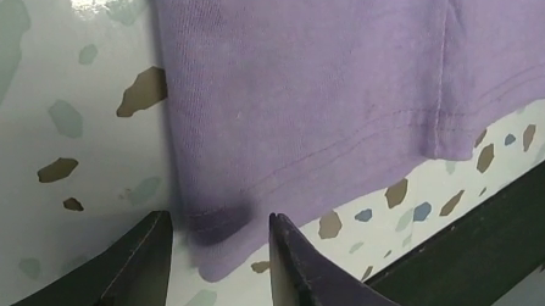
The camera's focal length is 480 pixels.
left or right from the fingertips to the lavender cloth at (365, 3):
right
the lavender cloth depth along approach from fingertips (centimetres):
5.5
